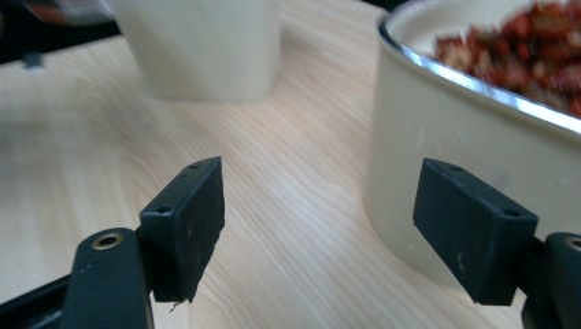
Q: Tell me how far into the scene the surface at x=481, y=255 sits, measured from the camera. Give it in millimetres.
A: about 70 millimetres
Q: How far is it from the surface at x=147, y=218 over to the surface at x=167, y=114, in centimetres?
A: about 27.2 centimetres
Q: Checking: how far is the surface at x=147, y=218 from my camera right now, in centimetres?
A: about 6.5 centimetres
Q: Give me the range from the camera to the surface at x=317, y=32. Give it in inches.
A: about 17.9 inches
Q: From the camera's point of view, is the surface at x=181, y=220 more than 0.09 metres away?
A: no
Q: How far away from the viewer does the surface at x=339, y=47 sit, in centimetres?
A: about 41.8 centimetres
